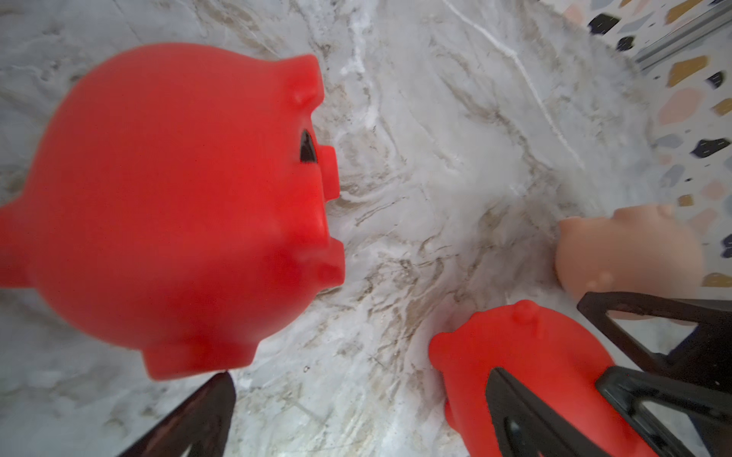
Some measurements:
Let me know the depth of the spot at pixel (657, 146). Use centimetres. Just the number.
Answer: 52.8
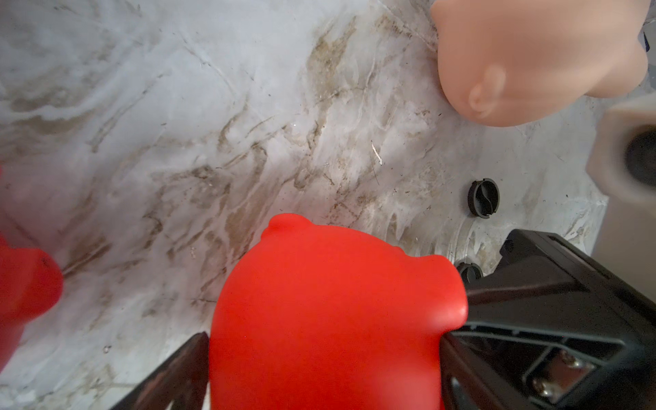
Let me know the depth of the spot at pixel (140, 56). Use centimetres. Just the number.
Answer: 12.6
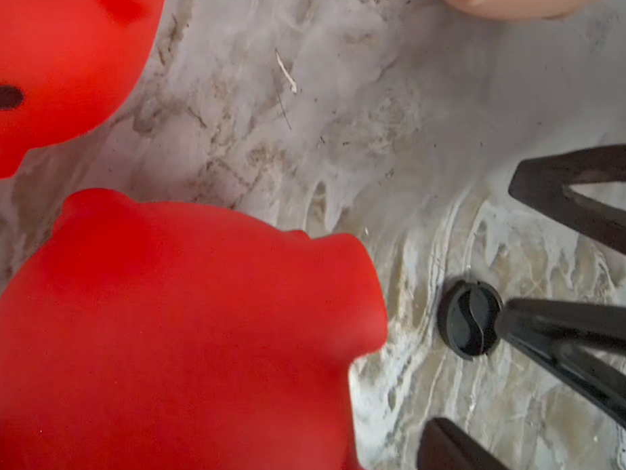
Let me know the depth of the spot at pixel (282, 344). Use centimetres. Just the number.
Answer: 9.7
